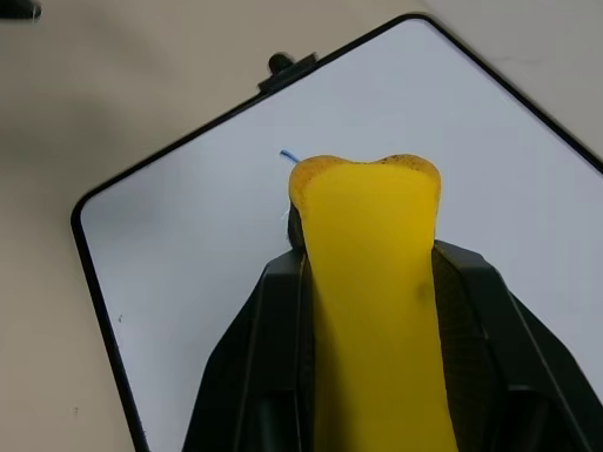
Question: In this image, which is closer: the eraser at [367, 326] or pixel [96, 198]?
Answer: In the comparison between the eraser at [367, 326] and pixel [96, 198], the closer to the camera is the eraser at [367, 326].

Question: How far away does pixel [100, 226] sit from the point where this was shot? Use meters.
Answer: Measured from the camera, pixel [100, 226] is 0.216 m away.

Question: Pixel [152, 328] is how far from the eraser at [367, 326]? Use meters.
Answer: The estimated distance from pixel [152, 328] to the eraser at [367, 326] is 0.122 m.

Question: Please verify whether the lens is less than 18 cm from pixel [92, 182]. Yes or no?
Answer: no

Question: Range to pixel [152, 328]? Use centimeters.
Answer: In camera coordinates, pixel [152, 328] has a depth of 18.7 cm.

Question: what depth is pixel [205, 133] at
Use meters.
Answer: Relative to the camera, pixel [205, 133] sits at a depth of 0.231 m.

